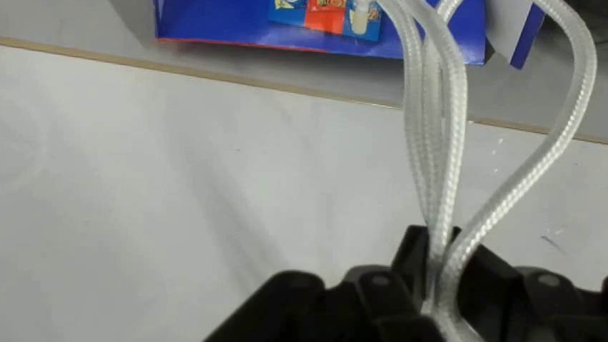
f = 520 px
Which one is more distant from the lens: the spot at pixel x=353, y=285 or the spot at pixel x=272, y=98? Tell me briefly. That would be the spot at pixel x=272, y=98.
Of the spot at pixel x=316, y=316 and the spot at pixel x=302, y=138, which lies nearer to the camera? Tell me briefly. The spot at pixel x=316, y=316, it seems.
What distance is the spot at pixel x=559, y=328 from the camera at? Tell me briefly. Depth: 0.10 m.
The spot at pixel x=479, y=187 vs the spot at pixel x=381, y=322: how much deeper into the scene is the first? Tell me briefly. 0.27 m more distance.
How far from the spot at pixel x=316, y=316 is the spot at pixel x=302, y=138? Tell me briefly. Close to 0.25 m.
Can you estimate how far the spot at pixel x=559, y=328 is from the spot at pixel x=479, y=187? Tell me briefly. Around 0.29 m.
In the actual world, the spot at pixel x=381, y=322 is how far from the spot at pixel x=272, y=98? Tell me briefly. I get 0.30 m.
